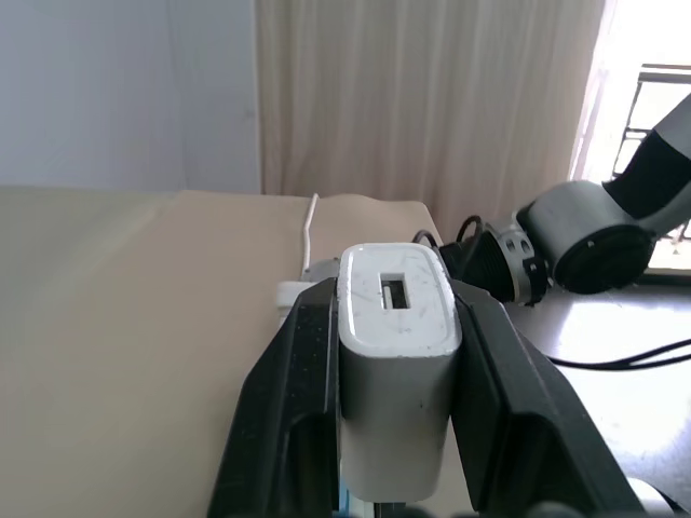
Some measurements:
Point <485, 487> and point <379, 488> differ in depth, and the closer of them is point <485, 487>.
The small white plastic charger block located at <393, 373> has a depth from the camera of 0.071 meters.
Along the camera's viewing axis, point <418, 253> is 0.097 meters out.
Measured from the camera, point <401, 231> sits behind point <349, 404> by 0.542 meters.
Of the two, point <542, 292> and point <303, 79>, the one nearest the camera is point <542, 292>.
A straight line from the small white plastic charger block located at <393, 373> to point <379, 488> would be 0.034 meters long.
